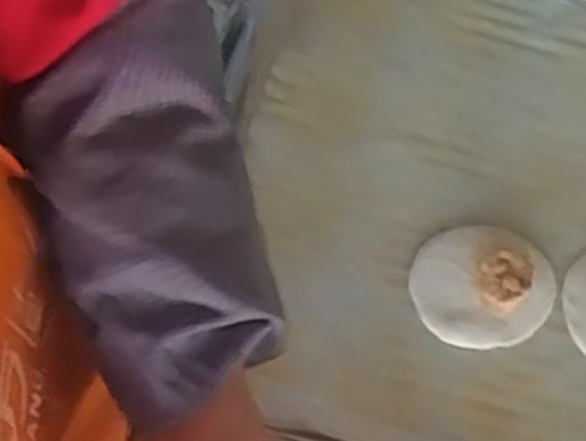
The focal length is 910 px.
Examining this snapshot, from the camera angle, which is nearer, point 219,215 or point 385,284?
point 219,215

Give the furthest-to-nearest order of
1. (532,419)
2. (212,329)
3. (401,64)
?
(401,64) → (532,419) → (212,329)

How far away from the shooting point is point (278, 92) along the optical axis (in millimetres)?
720

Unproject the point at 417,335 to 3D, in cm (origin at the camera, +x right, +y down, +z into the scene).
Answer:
(9.1, 8.3, 65.6)

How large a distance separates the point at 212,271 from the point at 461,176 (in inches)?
13.30

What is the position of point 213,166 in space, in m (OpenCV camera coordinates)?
(-0.037, -0.025, 0.433)

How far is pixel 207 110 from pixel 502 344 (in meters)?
0.317

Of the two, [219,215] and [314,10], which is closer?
[219,215]

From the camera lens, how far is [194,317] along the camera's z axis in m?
0.406

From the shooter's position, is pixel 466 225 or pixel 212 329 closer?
pixel 212 329

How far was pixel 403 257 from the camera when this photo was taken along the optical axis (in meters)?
0.668

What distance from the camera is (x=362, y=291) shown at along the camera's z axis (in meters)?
0.667

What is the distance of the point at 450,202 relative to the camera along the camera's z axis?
26.93 inches

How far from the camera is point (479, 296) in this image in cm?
64.5

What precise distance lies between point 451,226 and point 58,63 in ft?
1.124

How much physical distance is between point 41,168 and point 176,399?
0.119 m

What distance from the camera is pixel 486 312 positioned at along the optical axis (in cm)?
64.4

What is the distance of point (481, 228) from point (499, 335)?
0.080 m

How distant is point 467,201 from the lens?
2.250ft

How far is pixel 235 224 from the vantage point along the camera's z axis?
43.0 centimetres

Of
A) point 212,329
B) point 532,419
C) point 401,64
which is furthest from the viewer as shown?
point 401,64

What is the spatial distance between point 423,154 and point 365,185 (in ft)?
0.180

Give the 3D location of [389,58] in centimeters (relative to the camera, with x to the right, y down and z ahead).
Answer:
(7.7, -12.9, 73.0)
